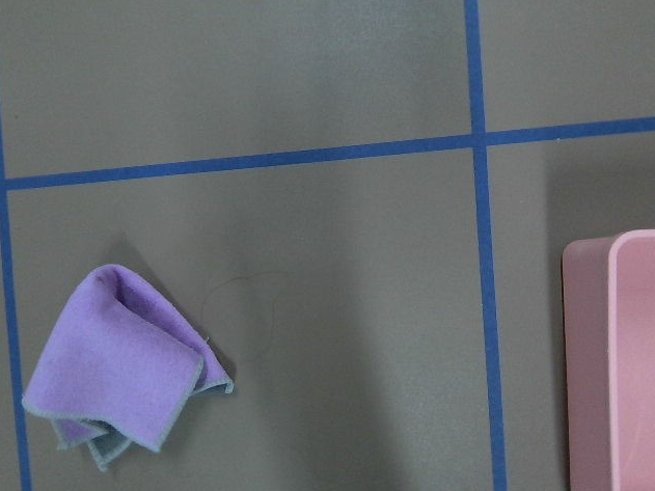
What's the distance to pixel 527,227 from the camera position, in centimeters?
36.0 cm
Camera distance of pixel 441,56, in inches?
14.3 in
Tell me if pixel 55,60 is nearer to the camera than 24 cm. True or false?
false
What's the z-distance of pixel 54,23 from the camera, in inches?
15.9 in
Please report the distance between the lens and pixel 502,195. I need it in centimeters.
36.1 cm
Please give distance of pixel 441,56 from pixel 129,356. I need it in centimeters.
32.2 cm
